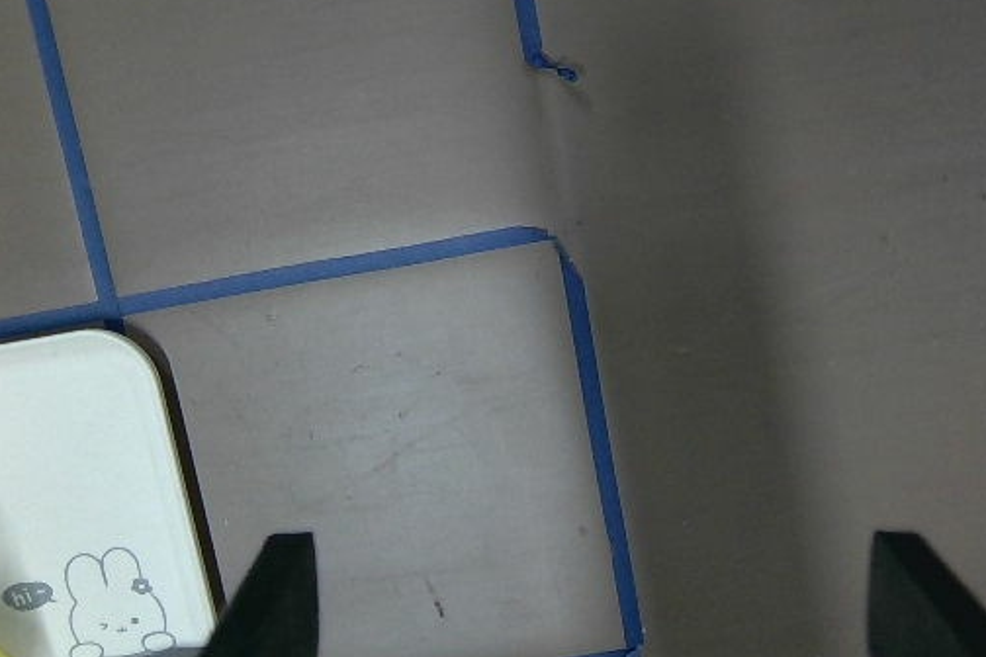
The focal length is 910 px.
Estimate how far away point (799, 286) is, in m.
0.47
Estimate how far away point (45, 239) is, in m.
0.47
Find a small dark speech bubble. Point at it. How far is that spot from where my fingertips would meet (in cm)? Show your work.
Where the fingertips would meet: pixel (601, 549), depth ≈ 16.0 cm
Small dark speech bubble: pixel (24, 597), depth ≈ 49.2 cm
Ahead = object depth − fingertip depth = 49.2 − 16.0 = 33.2 cm
Right of the fingertips ≈ -28.8 cm
Down from the fingertips ≈ 14.6 cm
Straight-line distance = √(ahead² + right² + down²) = √(33.2² + (-28.8)² + 14.6²) = 46.3 cm
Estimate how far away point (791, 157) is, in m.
0.46
